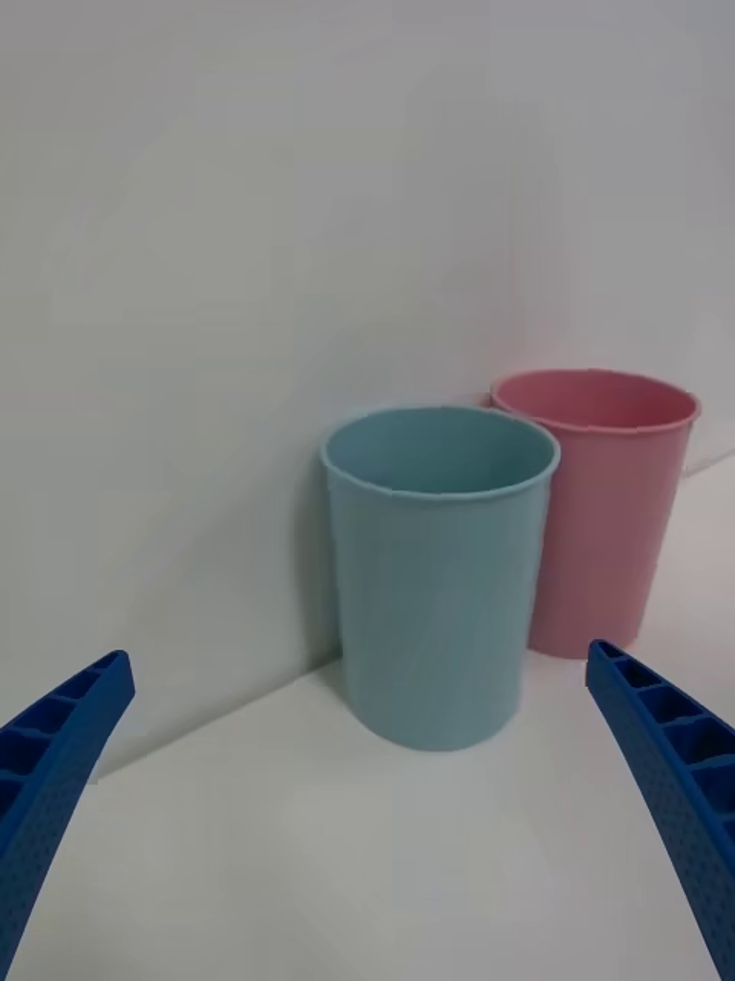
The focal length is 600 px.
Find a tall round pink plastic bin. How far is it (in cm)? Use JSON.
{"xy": [613, 492], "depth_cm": 46.3}
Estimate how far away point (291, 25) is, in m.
0.352
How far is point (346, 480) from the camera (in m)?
0.379
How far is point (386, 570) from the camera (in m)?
0.391
